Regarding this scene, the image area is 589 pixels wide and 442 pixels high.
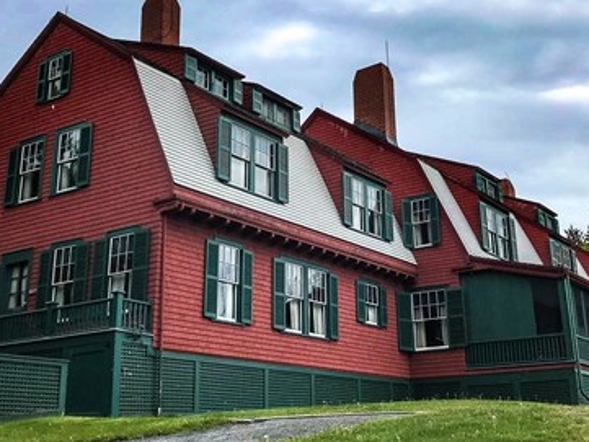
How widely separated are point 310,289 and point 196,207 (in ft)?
18.1

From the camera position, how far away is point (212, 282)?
2088 centimetres

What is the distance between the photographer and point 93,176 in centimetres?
2202

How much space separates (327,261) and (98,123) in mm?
7678

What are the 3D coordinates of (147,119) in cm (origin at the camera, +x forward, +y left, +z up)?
(2120, 366, 253)

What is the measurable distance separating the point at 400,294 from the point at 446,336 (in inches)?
82.2

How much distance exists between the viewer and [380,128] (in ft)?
111

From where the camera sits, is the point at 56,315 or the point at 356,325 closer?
the point at 56,315

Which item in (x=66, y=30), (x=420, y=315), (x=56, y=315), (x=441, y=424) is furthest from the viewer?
(x=420, y=315)

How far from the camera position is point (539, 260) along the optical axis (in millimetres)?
34107

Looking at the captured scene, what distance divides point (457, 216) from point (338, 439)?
18.5m

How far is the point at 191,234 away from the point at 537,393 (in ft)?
40.4

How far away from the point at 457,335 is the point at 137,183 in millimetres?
12117

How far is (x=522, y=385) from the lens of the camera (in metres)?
26.2

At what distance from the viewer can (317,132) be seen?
108ft

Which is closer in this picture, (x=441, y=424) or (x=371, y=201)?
(x=441, y=424)

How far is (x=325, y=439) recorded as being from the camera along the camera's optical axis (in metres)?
12.1

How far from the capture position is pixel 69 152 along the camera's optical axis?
23015 mm

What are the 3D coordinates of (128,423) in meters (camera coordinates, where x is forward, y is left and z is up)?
(15.79, 3.01, -3.66)

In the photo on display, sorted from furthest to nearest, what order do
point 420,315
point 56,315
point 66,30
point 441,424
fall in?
point 420,315, point 66,30, point 56,315, point 441,424

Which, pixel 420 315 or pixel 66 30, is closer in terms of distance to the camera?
pixel 66 30

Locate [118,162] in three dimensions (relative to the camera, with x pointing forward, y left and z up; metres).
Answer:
(21.53, 4.43, 1.49)

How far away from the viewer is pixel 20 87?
25.2 meters
